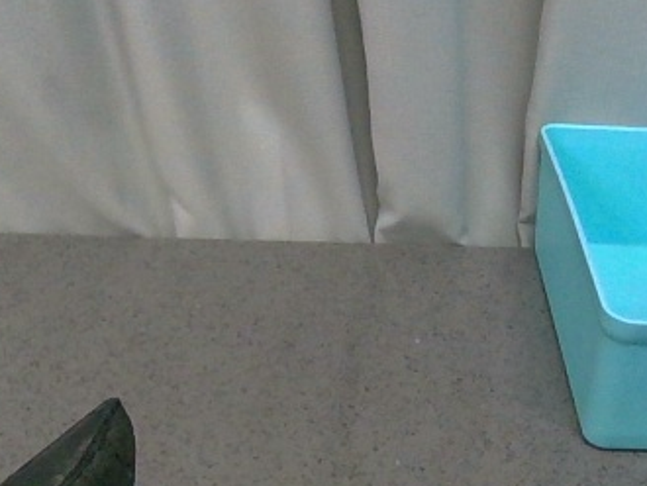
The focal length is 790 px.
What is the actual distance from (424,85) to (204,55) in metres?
0.157

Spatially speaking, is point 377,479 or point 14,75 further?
point 14,75

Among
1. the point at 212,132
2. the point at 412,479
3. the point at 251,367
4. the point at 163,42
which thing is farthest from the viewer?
the point at 212,132

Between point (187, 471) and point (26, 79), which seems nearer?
point (187, 471)

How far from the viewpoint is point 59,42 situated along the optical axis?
57.7cm

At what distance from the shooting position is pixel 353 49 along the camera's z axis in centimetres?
57.0

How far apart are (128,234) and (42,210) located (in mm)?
69

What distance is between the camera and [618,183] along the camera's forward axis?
598 millimetres

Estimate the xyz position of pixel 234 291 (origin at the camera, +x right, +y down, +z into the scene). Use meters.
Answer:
(-0.065, 0.036, 0.586)

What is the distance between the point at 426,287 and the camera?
0.587 metres

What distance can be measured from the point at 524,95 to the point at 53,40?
0.344m

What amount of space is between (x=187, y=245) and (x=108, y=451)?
0.559 m

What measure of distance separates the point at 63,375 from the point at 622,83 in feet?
1.427

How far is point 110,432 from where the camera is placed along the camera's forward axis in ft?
0.299

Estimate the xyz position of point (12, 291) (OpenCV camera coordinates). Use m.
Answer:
(-0.227, 0.036, 0.589)

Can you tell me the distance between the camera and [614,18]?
20.92 inches

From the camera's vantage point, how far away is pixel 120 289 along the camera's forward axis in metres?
0.590

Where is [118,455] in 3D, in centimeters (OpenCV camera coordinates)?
(-2.4, 2.5, 9.4)

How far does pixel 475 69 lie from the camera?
573 millimetres

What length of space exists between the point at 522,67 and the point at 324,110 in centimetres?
15.0

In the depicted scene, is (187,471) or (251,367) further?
(251,367)

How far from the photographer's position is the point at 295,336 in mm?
537

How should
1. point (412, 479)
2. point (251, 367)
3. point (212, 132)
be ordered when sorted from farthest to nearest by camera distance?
point (212, 132), point (251, 367), point (412, 479)
